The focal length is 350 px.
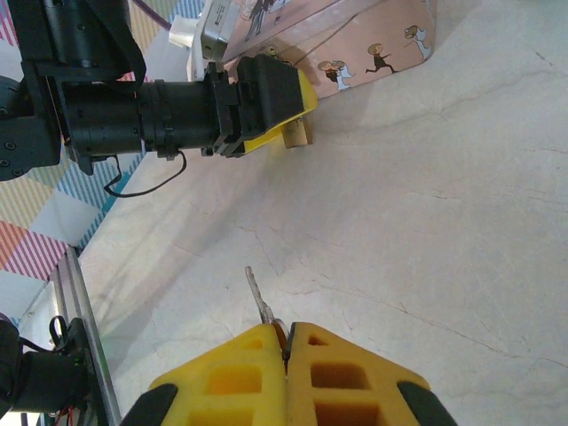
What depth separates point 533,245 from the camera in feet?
0.618

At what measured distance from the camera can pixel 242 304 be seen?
0.309 m

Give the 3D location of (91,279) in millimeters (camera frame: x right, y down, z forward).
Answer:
(-292, 101, 538)

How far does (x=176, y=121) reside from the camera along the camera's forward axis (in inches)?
10.44

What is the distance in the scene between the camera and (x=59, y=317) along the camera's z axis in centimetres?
52.2

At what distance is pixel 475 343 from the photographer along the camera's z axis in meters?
0.186

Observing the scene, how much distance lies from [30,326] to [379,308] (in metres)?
0.651

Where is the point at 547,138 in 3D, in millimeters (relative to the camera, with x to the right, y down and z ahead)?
(160, -46, 207)

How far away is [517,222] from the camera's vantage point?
0.651 ft

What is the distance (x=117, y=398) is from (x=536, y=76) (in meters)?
0.467

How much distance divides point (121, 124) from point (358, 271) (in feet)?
0.660

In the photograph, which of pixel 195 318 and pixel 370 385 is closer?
pixel 370 385

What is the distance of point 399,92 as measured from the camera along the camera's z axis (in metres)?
0.296

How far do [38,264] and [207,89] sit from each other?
58.1cm

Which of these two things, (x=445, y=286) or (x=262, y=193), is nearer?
(x=445, y=286)

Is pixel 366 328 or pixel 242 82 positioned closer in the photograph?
pixel 366 328

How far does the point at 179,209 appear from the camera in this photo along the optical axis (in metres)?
0.453
